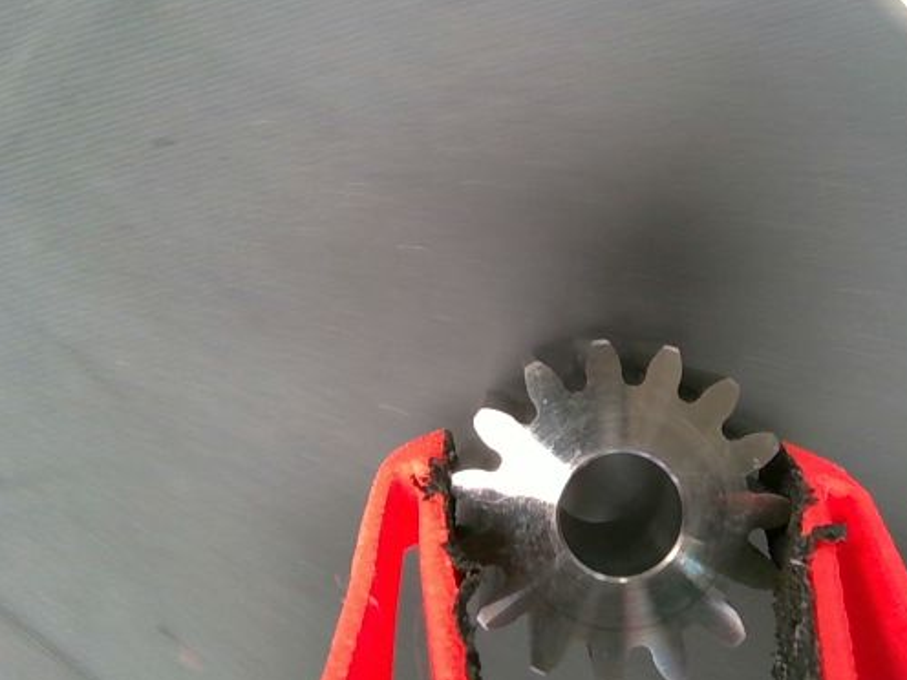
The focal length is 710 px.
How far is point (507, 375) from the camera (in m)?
0.115
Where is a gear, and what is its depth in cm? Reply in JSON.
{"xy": [617, 514], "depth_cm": 9.2}
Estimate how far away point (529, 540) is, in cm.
8.4
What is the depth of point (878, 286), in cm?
11.4
